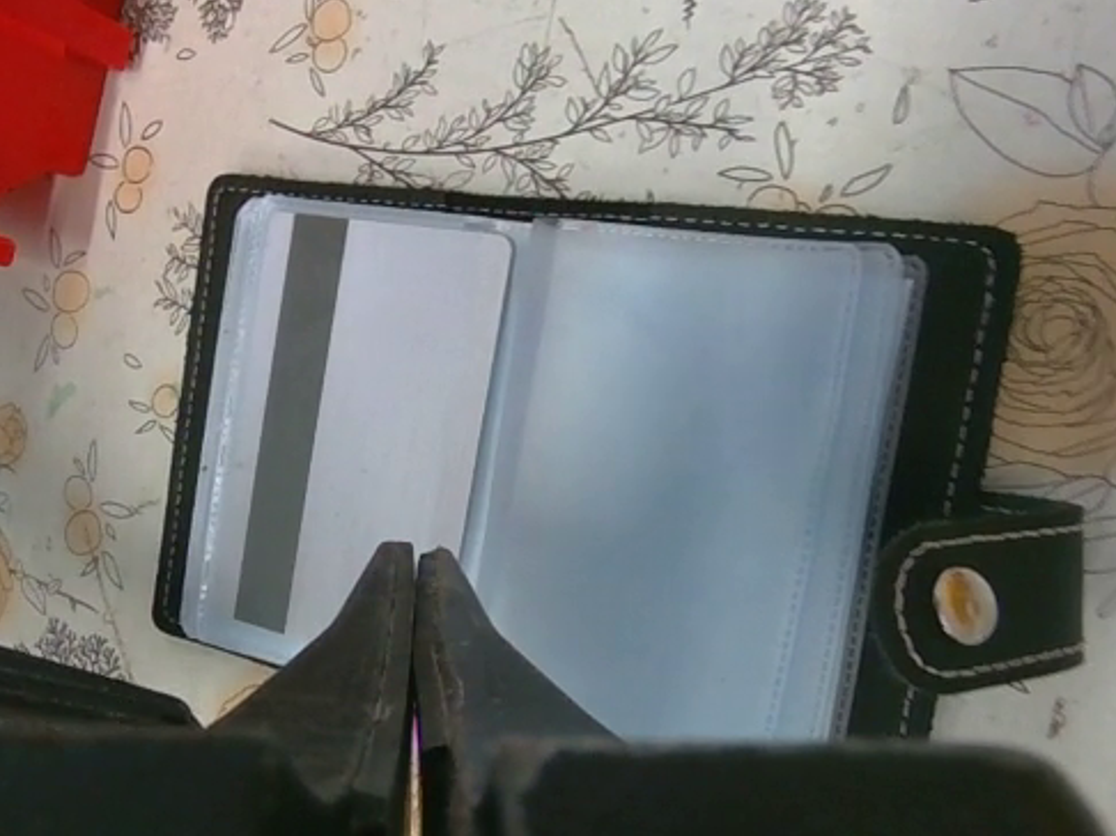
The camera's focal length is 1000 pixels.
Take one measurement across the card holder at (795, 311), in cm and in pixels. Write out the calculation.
True span ≈ 15.9 cm
Edge pixels: (177, 439), (982, 492)
Span in the image = √((982 - 177)² + (492 - 439)²) = 807 px
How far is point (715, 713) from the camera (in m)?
0.166
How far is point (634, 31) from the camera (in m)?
0.184
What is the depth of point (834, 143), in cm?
16.7
